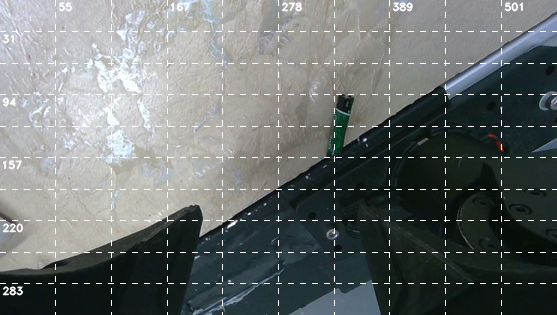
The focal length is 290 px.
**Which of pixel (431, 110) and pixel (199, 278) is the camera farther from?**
pixel (199, 278)

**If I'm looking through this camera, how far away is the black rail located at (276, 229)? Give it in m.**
0.220

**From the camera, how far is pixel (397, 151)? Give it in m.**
0.195

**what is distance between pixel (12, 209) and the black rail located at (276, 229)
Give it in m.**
0.180

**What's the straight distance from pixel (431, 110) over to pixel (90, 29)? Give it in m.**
0.211

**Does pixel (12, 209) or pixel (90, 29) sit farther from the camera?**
pixel (12, 209)

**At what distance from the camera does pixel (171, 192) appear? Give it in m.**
0.199

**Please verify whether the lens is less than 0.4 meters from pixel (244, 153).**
yes

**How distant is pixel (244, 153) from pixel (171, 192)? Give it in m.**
0.059

